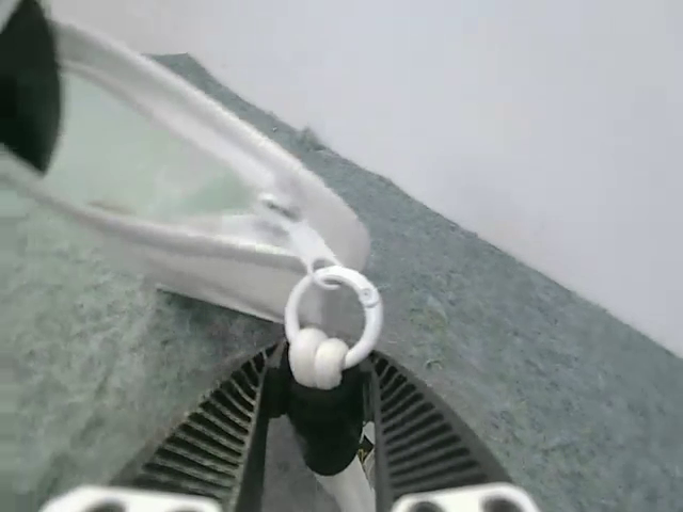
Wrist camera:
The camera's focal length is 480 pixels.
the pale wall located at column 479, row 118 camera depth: 385 mm
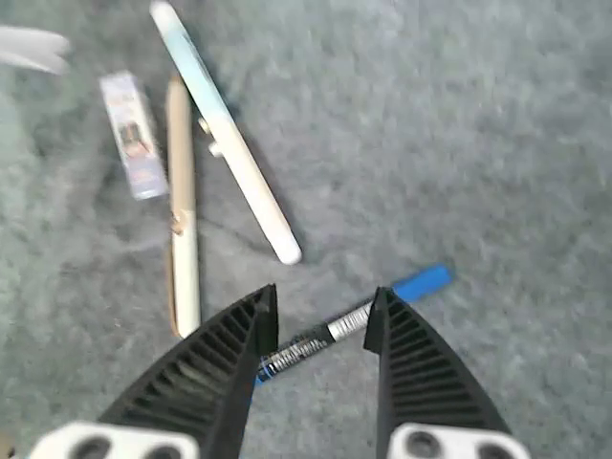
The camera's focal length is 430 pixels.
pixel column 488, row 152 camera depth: 200 mm
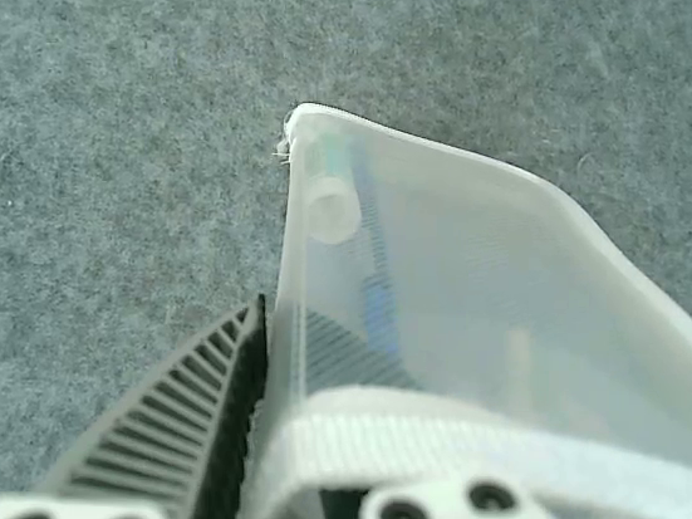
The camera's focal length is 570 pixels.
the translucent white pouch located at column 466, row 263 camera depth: 251 mm
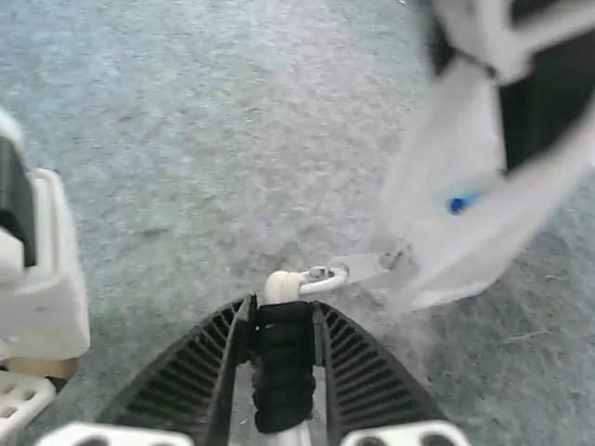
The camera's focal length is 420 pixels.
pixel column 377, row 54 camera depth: 427 mm
